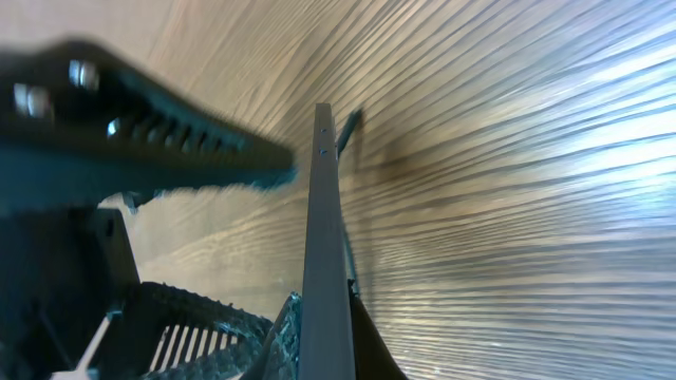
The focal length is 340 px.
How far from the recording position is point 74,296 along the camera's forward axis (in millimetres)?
135

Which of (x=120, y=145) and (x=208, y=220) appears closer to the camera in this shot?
(x=120, y=145)

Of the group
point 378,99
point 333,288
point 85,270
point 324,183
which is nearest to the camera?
point 333,288

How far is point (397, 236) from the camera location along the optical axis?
21.6 cm

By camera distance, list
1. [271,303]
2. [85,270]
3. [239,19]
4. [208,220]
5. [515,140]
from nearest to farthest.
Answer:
[85,270] < [515,140] < [271,303] < [239,19] < [208,220]

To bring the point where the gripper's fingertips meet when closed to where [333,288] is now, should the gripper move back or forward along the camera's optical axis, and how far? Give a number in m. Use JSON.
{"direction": "back", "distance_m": 0.020}

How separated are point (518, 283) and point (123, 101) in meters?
0.179

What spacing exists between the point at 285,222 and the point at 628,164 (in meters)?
0.242

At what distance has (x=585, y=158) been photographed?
14.2cm

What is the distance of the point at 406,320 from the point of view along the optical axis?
0.698ft

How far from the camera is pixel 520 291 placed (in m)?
0.163

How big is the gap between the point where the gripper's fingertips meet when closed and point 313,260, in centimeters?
2.3

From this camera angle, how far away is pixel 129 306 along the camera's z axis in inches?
6.30

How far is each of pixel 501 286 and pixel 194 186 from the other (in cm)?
15.1

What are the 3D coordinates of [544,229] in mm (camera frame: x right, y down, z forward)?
(95, 19, 154)

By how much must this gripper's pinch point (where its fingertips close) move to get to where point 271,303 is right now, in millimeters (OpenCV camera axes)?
(-61, 76, 236)

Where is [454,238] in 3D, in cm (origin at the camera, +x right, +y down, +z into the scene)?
(6.5, 2.7, 18.7)

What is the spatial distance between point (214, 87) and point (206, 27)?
0.272 feet

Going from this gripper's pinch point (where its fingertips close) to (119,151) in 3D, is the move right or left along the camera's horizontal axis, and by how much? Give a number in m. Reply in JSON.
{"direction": "left", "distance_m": 0.049}

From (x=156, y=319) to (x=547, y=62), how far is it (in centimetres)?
21.3

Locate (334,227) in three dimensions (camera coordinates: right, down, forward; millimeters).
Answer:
(0, 10, 89)

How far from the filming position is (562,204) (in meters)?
0.149

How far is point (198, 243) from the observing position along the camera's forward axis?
0.472 m

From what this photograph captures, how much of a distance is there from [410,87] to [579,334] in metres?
0.150

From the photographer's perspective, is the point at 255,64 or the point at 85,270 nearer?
the point at 85,270

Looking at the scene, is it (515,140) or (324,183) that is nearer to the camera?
(324,183)

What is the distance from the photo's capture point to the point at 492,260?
172mm
